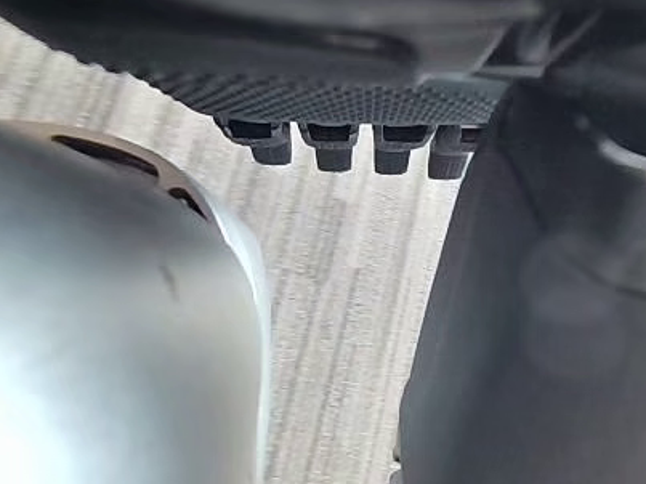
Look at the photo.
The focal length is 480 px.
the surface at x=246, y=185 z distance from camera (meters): 0.656
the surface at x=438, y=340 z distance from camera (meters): 0.062
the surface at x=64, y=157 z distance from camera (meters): 0.106
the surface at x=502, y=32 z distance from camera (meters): 0.047
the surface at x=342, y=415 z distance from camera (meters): 0.681
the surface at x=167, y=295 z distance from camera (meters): 0.118
